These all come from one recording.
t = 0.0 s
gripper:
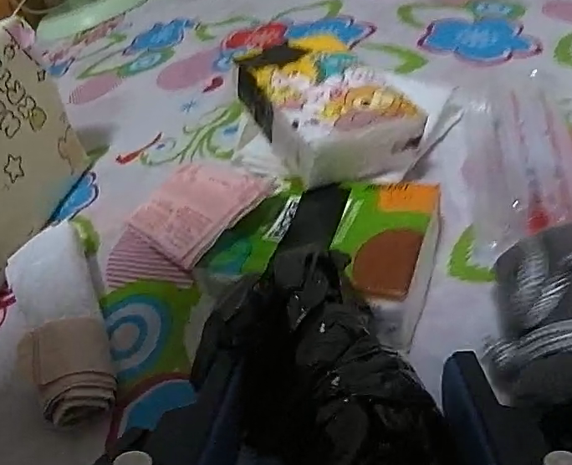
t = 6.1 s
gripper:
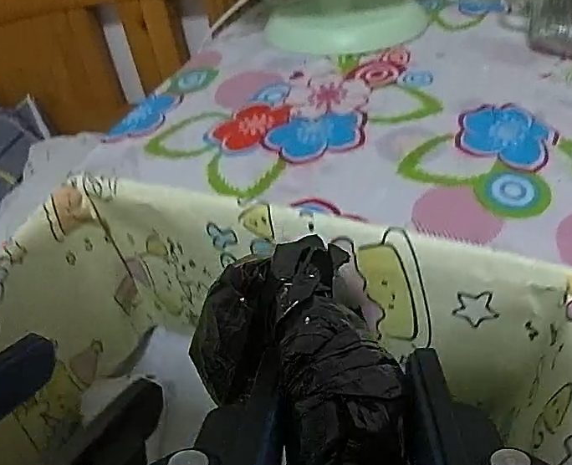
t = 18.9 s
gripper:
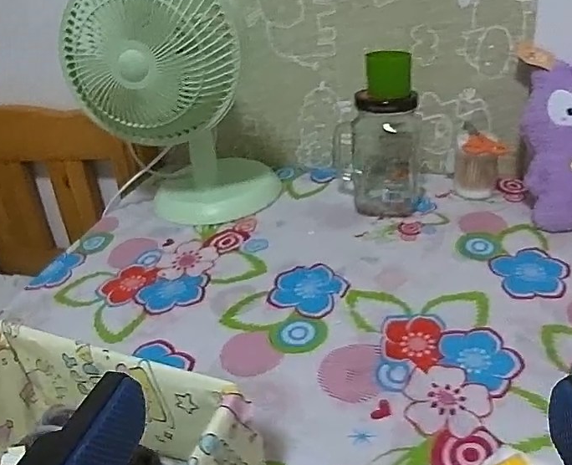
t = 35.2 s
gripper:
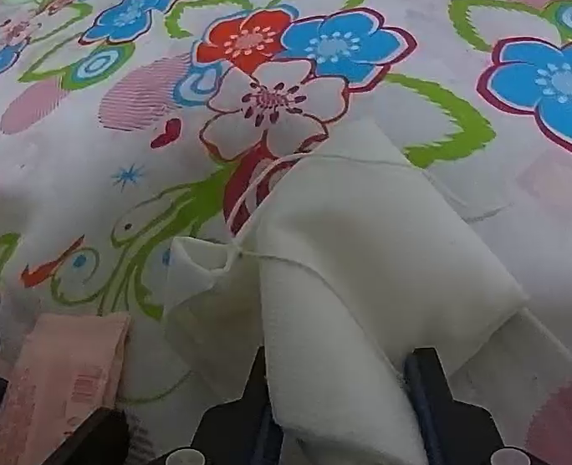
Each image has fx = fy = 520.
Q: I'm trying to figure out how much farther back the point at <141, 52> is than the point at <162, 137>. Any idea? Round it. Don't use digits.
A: six centimetres
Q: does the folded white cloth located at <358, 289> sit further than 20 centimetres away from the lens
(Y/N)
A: N
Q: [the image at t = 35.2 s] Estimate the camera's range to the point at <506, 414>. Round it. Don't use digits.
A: twelve centimetres
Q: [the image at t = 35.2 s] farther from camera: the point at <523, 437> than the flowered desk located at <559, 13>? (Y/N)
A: N
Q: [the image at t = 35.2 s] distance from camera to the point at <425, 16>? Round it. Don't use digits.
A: twenty-four centimetres
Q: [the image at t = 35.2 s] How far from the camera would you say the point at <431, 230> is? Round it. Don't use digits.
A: twelve centimetres
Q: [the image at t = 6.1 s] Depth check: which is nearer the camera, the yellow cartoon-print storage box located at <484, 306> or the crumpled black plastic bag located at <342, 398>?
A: the crumpled black plastic bag
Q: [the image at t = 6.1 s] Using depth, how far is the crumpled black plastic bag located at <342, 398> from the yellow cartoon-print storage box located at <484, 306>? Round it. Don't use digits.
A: seven centimetres
